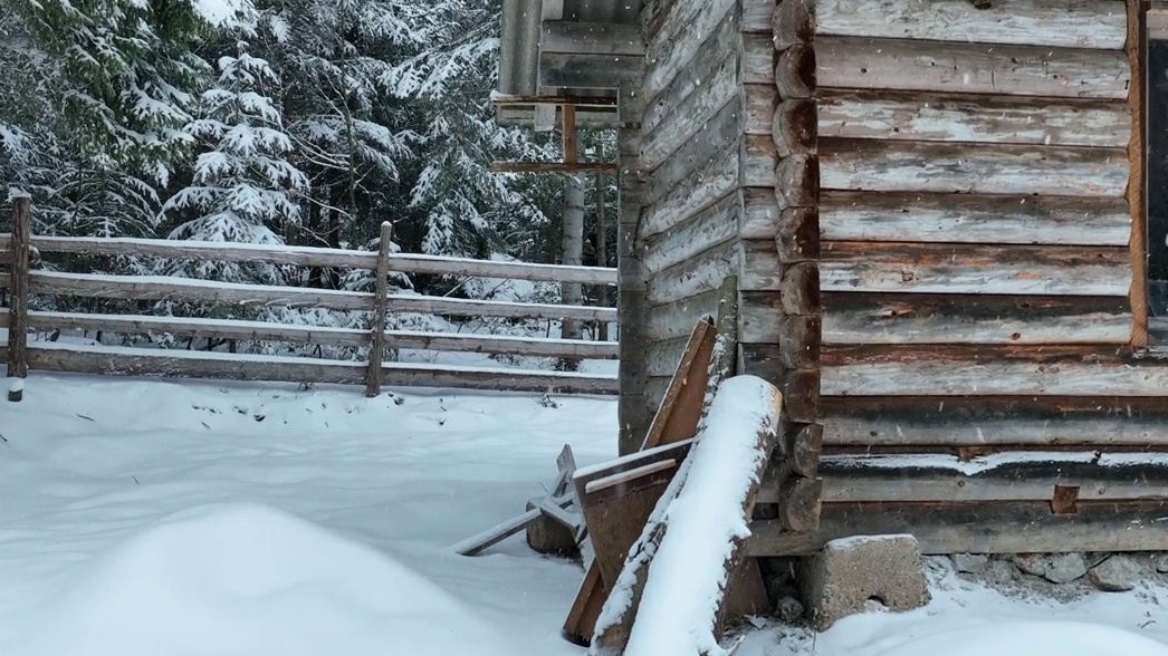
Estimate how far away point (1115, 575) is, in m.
5.617
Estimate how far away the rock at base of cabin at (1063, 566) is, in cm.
559.8
